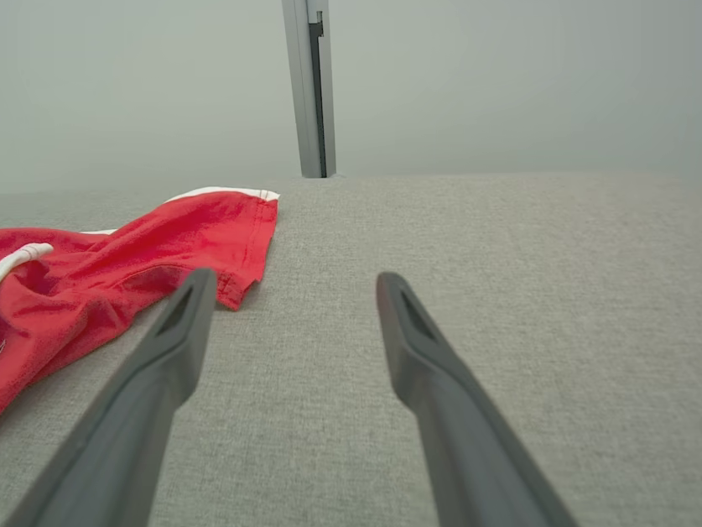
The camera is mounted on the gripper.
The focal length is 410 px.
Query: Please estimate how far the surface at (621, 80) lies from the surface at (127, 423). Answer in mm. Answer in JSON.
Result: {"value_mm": 753}
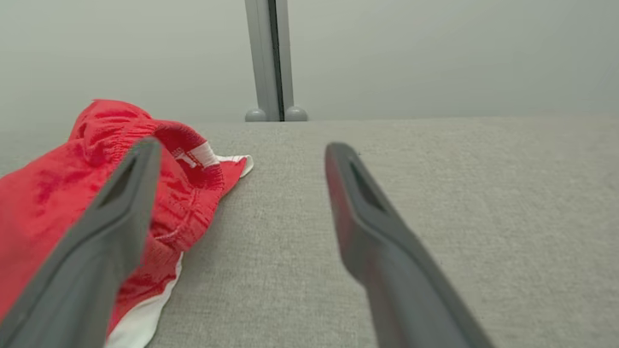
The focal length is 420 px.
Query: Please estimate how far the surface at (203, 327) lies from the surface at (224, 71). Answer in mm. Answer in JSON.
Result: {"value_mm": 535}
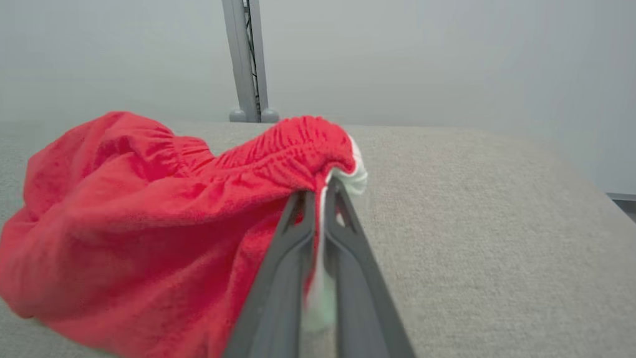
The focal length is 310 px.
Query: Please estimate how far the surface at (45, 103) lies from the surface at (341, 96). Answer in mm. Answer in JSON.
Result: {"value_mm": 664}
